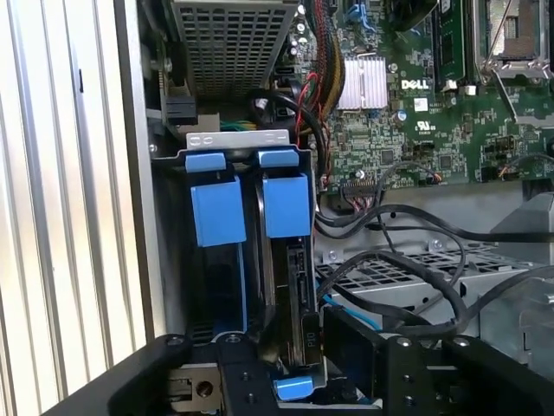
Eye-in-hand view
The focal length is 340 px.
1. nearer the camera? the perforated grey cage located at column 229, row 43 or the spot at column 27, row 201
the perforated grey cage located at column 229, row 43
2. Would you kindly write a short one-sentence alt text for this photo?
A robot's gripper reaches into a desktop computer with cables, a circuit board and blue-tabbed drive holders.
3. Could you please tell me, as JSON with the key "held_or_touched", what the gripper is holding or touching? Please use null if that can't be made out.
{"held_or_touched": null}
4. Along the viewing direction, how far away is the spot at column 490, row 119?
approx. 32.0 cm
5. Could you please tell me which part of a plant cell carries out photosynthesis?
The chloroplast
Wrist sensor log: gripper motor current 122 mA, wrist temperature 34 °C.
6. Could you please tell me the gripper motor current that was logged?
The logged gripper motor current was 122 mA.
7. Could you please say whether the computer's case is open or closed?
The computer's case is open, with its internal parts exposed.
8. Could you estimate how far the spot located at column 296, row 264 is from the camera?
approx. 15.8 cm
